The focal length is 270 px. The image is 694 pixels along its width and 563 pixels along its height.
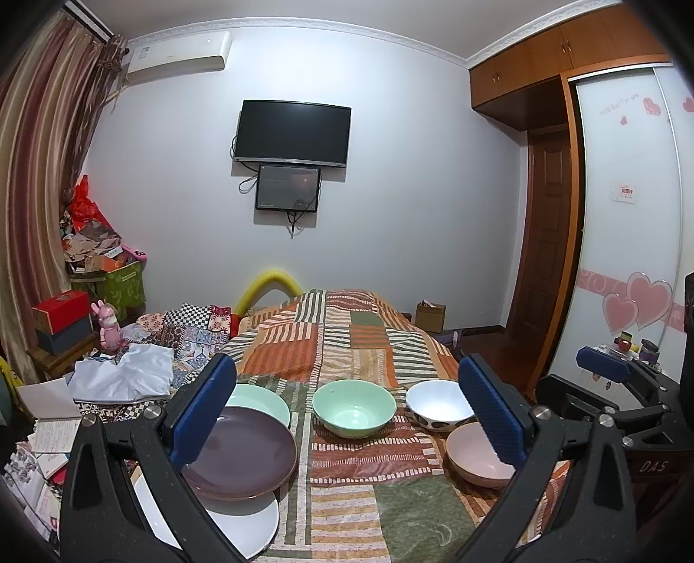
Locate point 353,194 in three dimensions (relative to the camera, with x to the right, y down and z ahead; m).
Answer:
(0.040, -0.575, 1.741)

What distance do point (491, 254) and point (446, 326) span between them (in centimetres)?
76.3

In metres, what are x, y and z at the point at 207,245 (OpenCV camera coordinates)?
(-0.940, -0.226, 1.595)

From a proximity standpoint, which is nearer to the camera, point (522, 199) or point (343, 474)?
point (343, 474)

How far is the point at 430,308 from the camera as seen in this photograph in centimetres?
173.2

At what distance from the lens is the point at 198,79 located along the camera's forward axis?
1269 mm

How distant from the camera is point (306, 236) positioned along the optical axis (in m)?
1.74

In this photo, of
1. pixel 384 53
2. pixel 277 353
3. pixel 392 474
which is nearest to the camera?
pixel 392 474

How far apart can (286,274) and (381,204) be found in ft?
2.66

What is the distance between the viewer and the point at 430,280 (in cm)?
203.4

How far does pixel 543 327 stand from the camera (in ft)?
5.80

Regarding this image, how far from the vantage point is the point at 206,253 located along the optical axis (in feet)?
5.27

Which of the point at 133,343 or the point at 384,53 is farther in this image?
the point at 384,53

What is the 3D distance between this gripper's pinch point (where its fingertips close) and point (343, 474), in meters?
0.30

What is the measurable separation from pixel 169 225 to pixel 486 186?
248.5 centimetres

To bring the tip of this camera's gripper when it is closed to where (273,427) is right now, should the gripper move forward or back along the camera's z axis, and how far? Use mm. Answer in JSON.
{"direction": "forward", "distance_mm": 234}

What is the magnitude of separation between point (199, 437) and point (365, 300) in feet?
3.17

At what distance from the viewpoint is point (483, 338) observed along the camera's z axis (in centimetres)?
221.3

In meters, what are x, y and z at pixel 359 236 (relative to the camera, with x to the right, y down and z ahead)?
(0.082, -0.296, 1.820)

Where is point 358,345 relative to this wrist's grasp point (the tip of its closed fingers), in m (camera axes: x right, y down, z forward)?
(0.030, 0.156, 0.619)

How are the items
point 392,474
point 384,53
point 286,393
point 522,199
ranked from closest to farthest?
point 392,474 → point 286,393 → point 384,53 → point 522,199

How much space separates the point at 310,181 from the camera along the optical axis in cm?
158.1

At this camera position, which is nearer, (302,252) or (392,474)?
(392,474)

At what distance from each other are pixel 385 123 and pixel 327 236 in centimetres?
92.4

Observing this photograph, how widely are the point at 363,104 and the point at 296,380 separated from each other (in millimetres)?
1804

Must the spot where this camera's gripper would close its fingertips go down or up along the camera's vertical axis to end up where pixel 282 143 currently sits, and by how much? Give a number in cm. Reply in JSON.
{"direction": "up", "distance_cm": 88.9}

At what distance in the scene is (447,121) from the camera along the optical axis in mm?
1748
